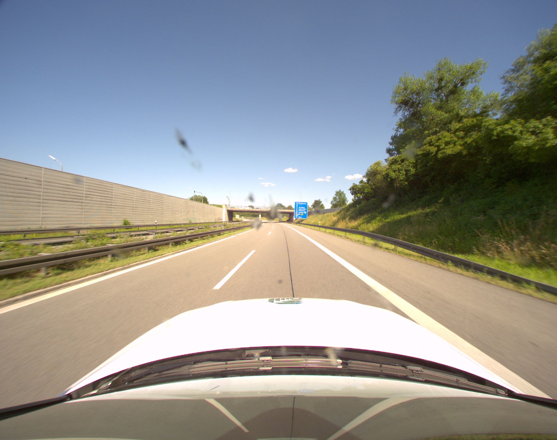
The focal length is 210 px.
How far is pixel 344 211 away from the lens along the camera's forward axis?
39014 mm

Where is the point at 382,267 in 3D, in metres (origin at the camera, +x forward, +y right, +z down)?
(6.51, 3.12, 1.49)

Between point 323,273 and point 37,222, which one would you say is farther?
point 37,222

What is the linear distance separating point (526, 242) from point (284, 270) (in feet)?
29.5

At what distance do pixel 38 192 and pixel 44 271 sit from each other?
70.1 ft

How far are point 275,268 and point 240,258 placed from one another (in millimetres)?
2397

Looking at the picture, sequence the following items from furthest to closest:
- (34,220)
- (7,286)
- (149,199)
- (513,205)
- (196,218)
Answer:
(196,218) > (149,199) > (34,220) > (513,205) > (7,286)

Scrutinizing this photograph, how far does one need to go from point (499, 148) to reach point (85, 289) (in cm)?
1705

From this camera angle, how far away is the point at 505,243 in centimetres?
820

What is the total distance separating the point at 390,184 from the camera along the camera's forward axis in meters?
23.5

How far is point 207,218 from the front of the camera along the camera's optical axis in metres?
66.0

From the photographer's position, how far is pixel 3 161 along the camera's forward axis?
16.5m

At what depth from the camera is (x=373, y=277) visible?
17.8 feet

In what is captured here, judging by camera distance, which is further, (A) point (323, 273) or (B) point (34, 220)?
(B) point (34, 220)

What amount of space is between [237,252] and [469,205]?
14270mm

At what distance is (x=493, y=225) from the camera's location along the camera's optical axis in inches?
380

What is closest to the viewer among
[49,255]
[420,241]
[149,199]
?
[49,255]

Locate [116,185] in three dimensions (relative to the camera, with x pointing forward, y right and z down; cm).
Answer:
(2795, -2225, -445)

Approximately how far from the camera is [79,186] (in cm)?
2283

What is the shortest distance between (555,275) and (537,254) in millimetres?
1642

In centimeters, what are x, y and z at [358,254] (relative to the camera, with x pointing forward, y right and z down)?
(870, 319, 149)

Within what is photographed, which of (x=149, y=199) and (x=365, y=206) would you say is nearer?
(x=365, y=206)

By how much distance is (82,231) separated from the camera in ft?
64.0
